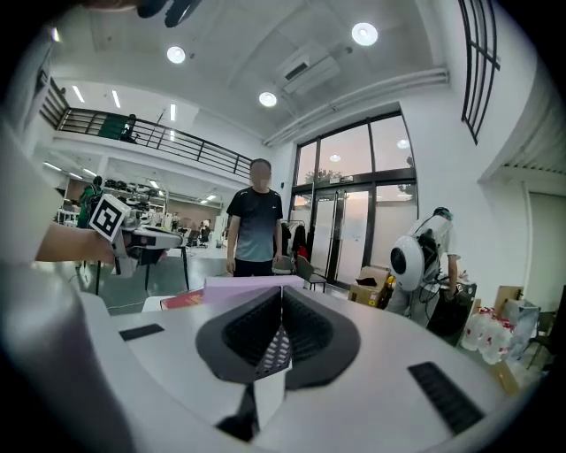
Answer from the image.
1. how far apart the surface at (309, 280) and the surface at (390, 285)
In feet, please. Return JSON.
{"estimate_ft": 4.4}
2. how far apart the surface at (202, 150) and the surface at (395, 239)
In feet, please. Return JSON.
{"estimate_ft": 18.9}
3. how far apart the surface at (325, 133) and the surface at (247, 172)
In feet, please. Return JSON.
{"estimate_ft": 10.1}
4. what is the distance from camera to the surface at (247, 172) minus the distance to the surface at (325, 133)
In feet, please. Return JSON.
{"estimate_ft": 2.6}
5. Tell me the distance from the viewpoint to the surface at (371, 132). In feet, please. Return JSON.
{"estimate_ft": 9.2}
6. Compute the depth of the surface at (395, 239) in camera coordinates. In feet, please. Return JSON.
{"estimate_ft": 7.4}
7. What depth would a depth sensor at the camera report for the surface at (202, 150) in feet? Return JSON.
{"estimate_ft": 12.2}
